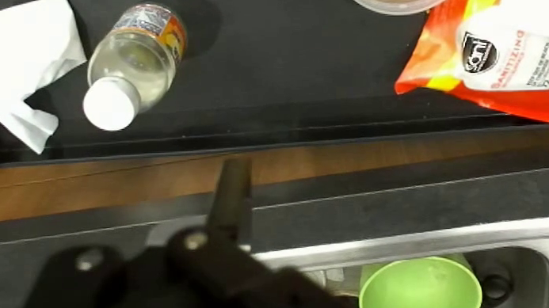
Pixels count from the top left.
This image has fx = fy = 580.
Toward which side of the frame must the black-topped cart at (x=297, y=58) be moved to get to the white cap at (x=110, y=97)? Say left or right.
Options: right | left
left
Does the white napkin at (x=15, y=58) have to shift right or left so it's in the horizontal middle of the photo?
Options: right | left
right
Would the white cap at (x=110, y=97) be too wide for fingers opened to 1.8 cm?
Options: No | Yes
Yes
